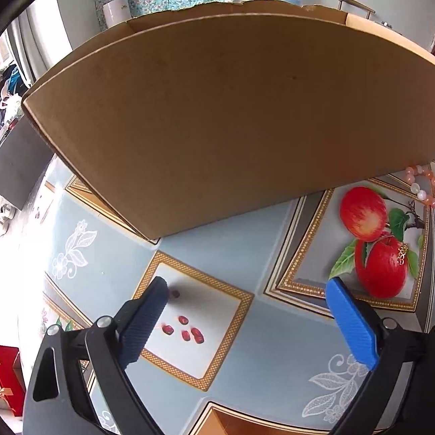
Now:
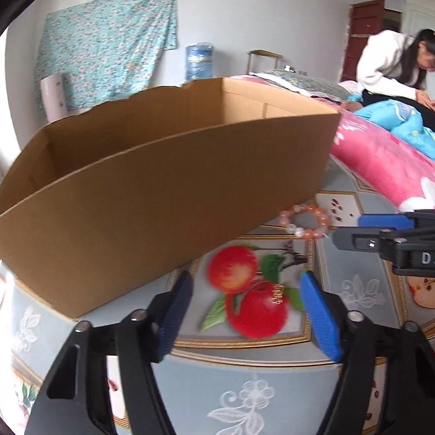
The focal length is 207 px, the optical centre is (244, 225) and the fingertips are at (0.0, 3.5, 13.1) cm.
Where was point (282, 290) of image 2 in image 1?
[405, 250]
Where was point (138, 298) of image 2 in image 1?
[249, 225]
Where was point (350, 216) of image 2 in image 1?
out of view
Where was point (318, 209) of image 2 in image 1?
[434, 178]
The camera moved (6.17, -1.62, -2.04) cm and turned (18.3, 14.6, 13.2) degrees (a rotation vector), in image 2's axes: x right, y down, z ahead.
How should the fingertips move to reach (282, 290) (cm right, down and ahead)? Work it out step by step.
Same point in image 1: (405, 250)
Lens distortion: too large to triangulate
Depth by eye ≈ 15.8 cm
Right of the camera ≈ 3.1 cm
Down from the camera ≈ 5.2 cm
From the fingertips = (right, down, depth) - fingertips = (3.1, 5.2, 15.8) - (0.0, 3.5, 13.1) = (3.1, 1.7, 2.7) cm
Would closing now pinch that exact spot? no
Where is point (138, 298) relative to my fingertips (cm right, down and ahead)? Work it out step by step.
Same point in image 1: (249, 225)
Lens distortion: too large to triangulate
Depth by eye ≈ 14.0 cm
Right of the camera ≈ -8.4 cm
Down from the camera ≈ 5.8 cm
From the fingertips = (right, down, depth) - fingertips = (-8.4, 5.8, 14.0) - (0.0, 3.5, 13.1) = (-8.4, 2.3, 0.9) cm
Would closing now pinch that exact spot? no
